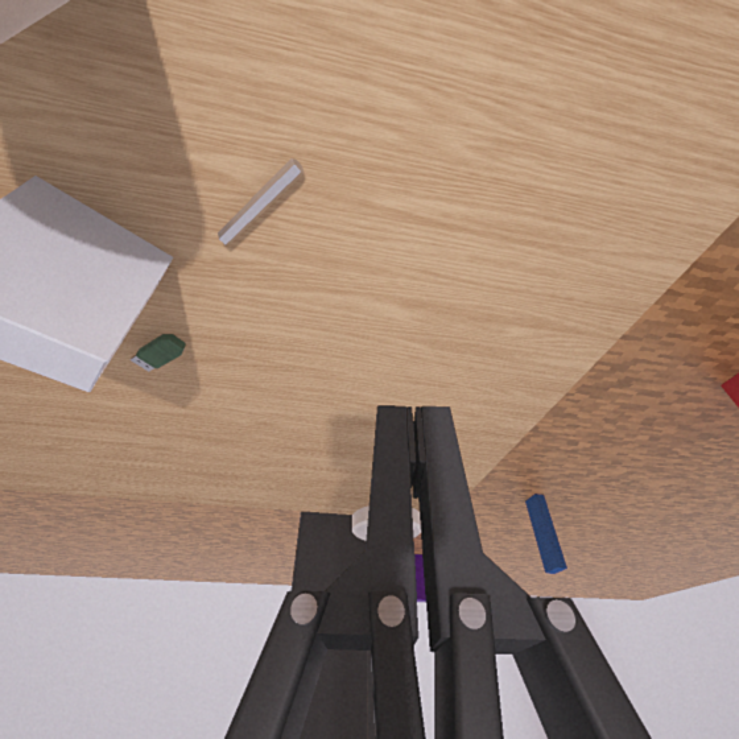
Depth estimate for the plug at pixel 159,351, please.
Roughly 24.1 centimetres
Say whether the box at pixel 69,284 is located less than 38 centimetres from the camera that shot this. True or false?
True
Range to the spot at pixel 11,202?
Roughly 15.3 centimetres
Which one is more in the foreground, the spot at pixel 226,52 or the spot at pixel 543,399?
The spot at pixel 226,52
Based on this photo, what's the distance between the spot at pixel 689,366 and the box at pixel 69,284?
Roughly 173.3 centimetres
